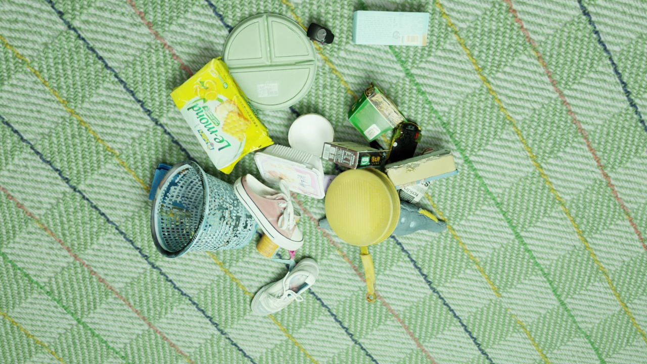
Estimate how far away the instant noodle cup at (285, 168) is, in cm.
114.6
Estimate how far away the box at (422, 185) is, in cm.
121.7
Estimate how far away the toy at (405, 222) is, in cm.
123.1
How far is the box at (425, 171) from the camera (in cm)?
114.8
